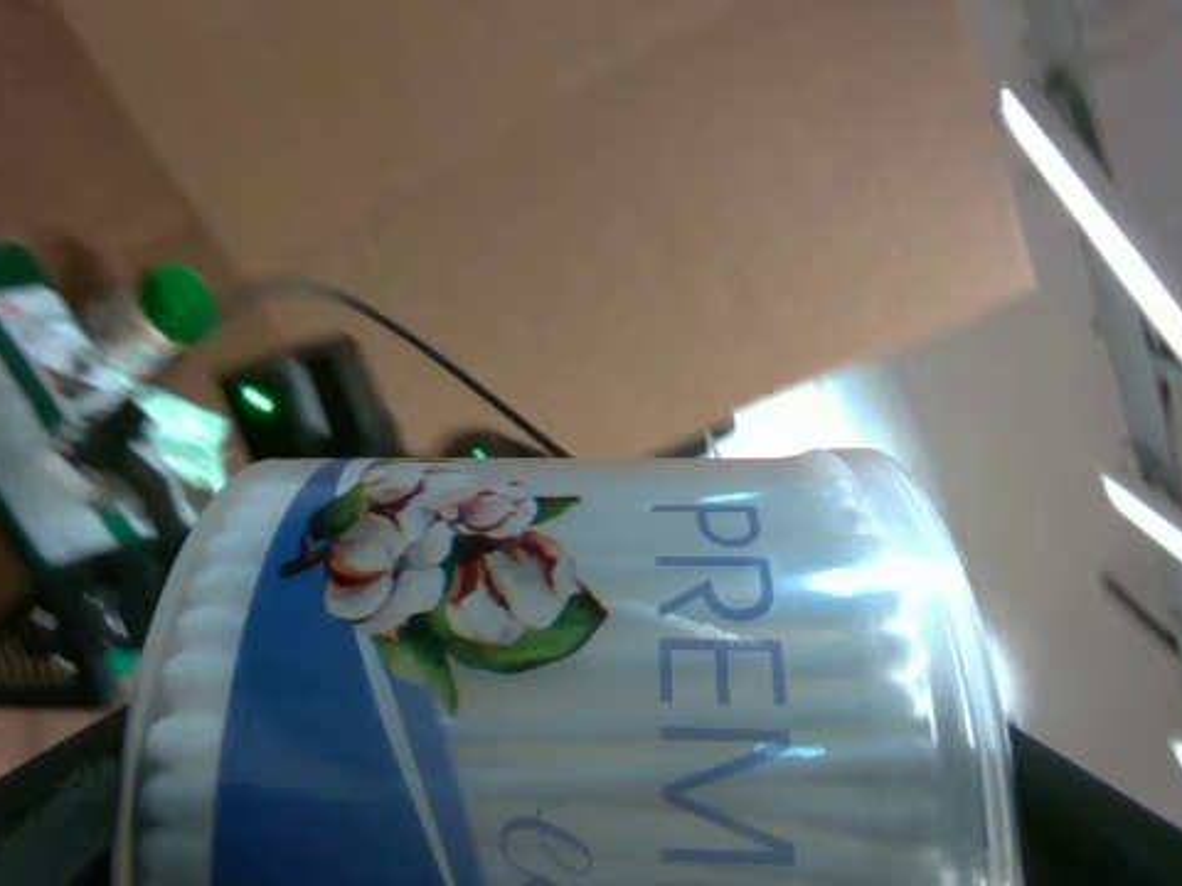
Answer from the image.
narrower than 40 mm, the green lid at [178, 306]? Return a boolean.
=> False
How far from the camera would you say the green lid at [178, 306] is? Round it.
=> Roughly 0.61 m.
